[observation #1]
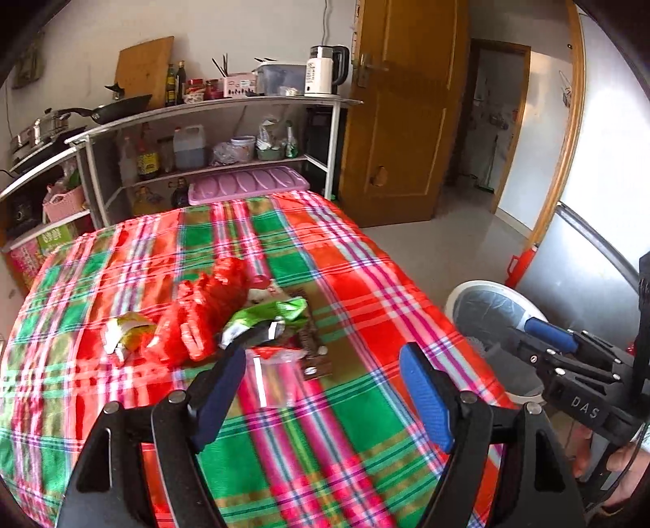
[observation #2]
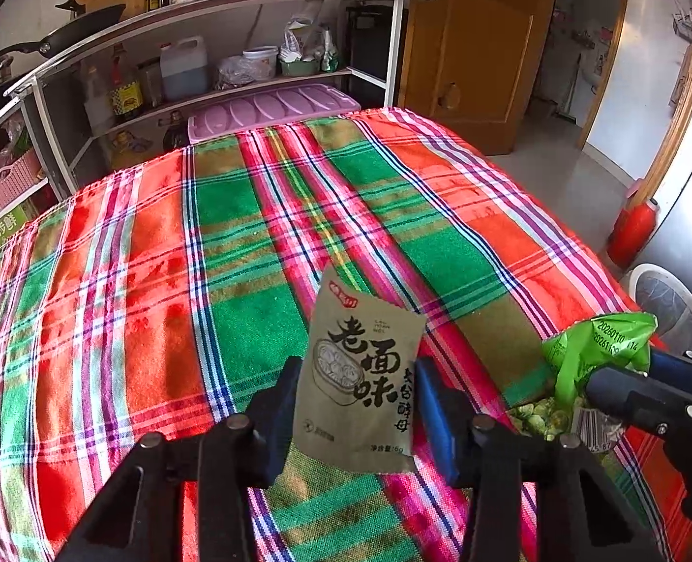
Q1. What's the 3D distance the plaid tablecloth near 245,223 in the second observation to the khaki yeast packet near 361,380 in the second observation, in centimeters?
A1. 12.2 centimeters

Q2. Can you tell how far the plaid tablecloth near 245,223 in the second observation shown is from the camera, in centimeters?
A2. 17.8 centimeters

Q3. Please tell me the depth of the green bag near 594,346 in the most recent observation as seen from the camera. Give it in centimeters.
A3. 8.8 centimeters

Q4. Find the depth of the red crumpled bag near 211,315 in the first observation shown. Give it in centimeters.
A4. 17.7 centimeters

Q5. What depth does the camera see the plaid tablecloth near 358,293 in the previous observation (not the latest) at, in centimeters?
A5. 26.4 centimeters

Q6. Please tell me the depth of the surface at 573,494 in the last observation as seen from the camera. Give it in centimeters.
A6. 4.1 centimeters

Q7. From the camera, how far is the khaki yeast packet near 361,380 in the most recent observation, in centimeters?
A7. 10.5 centimeters

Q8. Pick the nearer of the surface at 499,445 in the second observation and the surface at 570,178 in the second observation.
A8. The surface at 499,445 in the second observation

